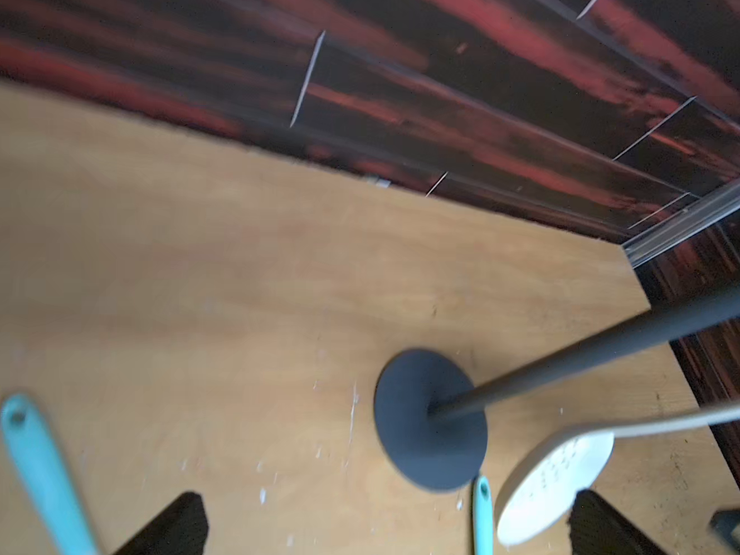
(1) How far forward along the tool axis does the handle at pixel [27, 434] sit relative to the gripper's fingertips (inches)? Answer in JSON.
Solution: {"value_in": 4.6}
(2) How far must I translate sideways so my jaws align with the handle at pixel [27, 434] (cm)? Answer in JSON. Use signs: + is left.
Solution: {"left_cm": 23.0}
